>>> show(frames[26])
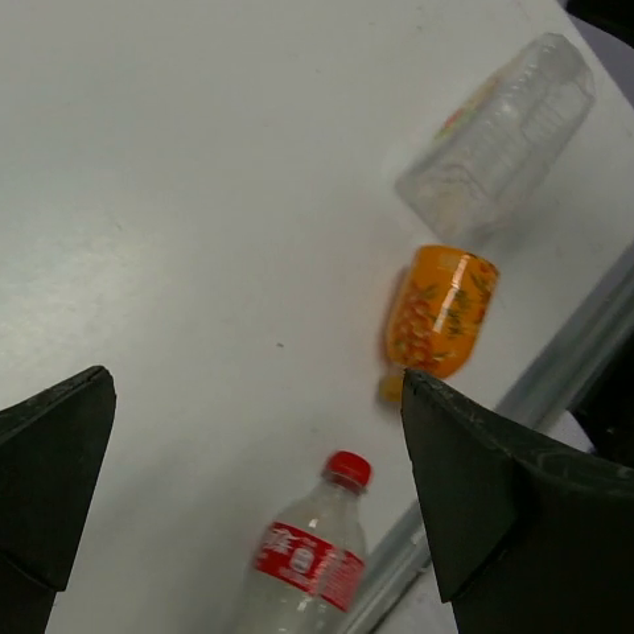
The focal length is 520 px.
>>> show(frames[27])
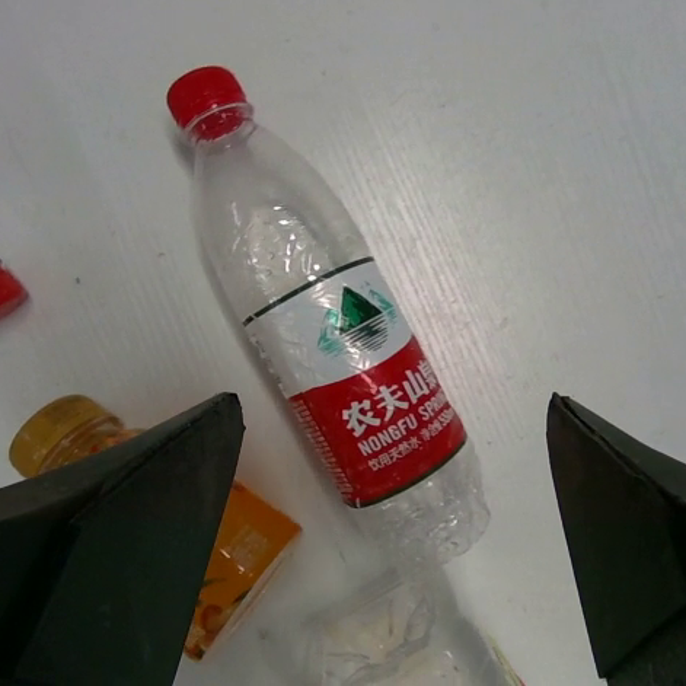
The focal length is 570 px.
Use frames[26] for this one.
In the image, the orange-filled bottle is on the right.
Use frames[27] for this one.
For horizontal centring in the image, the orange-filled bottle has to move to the right.
